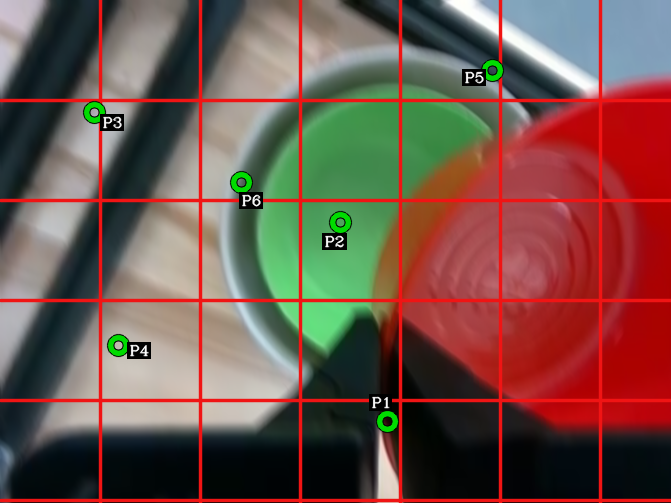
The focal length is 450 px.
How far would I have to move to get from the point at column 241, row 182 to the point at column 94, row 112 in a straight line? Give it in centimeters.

Approx. 11.4 centimeters.

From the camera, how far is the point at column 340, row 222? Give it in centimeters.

Approx. 24.8 centimeters.

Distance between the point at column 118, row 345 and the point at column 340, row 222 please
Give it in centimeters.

Approx. 13.9 centimeters.

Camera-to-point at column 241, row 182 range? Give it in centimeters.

Approx. 18.3 centimeters.

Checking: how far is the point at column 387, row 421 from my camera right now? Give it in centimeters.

Approx. 9.1 centimeters.

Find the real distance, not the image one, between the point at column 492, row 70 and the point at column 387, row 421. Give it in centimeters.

Approx. 23.2 centimeters.

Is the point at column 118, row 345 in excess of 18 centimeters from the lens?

Yes.

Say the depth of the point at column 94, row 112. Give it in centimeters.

Approx. 23.7 centimeters.

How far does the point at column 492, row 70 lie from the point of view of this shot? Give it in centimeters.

Approx. 26.0 centimeters.

